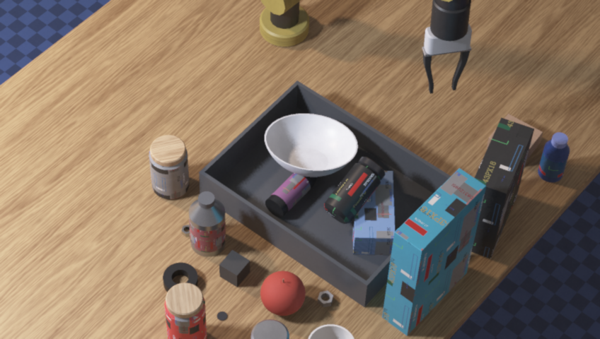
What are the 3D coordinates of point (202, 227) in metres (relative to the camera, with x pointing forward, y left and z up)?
(2.573, 0.179, -0.105)

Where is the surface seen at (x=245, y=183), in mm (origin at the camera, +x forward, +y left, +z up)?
(2753, 106, -27)

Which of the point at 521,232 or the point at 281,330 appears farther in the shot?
the point at 521,232

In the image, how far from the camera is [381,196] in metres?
2.67

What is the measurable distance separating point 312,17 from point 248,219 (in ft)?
1.87

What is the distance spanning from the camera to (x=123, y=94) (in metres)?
2.88

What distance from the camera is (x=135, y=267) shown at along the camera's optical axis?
2.63m

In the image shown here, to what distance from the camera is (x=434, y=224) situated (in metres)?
2.37

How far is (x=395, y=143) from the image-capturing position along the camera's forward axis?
2.73 meters

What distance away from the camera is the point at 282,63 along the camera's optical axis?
294.8cm

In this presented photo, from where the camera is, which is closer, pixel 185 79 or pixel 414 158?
pixel 414 158

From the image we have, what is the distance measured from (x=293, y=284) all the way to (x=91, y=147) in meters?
0.54

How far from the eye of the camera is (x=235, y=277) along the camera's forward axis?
8.493 ft

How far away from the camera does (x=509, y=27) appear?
302.7cm

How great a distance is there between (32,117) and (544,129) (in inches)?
40.81

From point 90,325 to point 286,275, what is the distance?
0.37 metres

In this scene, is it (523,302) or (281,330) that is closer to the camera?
(281,330)
